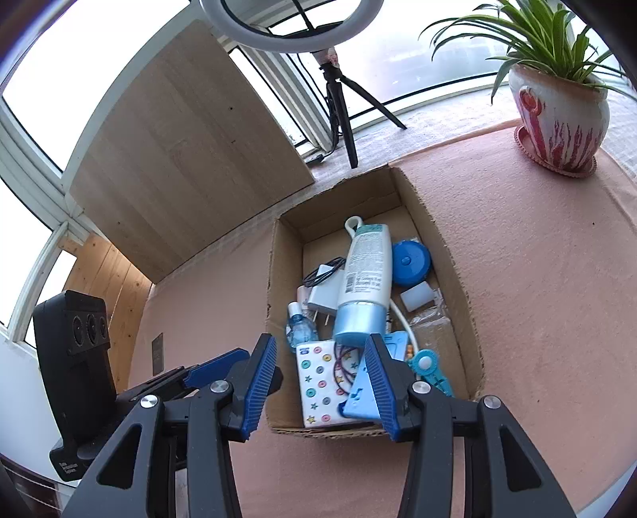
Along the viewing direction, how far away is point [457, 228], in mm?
Looks like 246 millimetres.
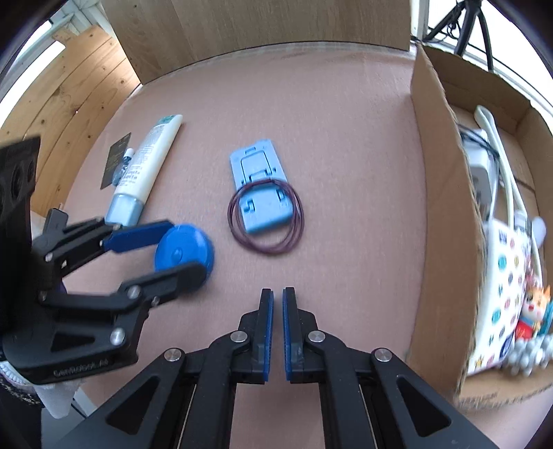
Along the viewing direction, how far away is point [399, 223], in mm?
Looks like 124 millimetres.
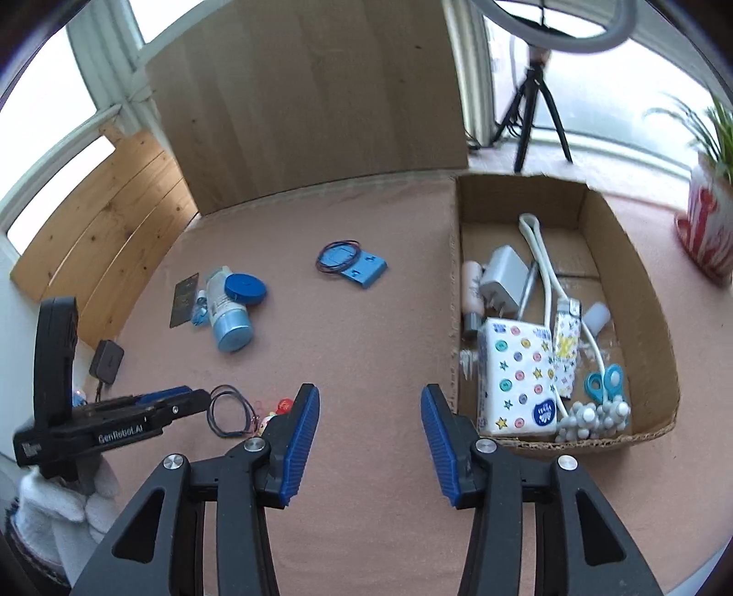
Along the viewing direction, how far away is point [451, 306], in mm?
Looks like 251 millimetres.
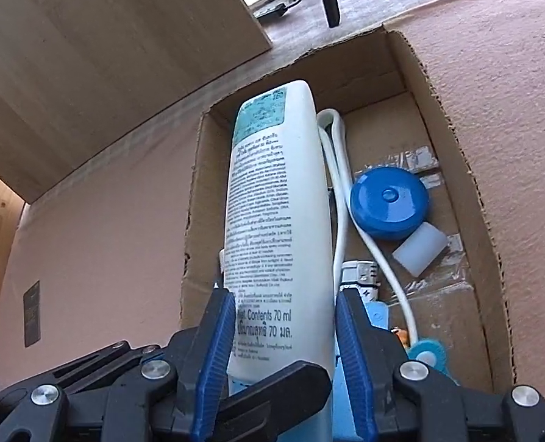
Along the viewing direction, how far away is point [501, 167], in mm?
Looks like 212 millimetres.
